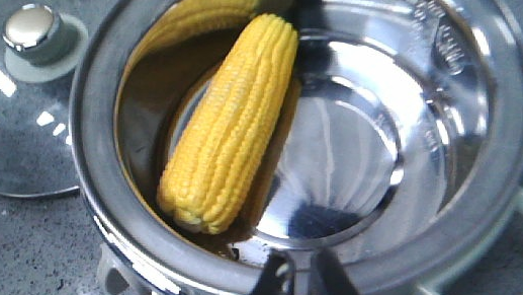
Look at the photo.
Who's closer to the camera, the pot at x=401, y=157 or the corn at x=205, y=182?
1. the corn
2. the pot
1.
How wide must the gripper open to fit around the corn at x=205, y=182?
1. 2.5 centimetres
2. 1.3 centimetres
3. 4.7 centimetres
3.
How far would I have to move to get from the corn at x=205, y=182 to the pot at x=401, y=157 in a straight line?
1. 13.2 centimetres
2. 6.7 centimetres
1.
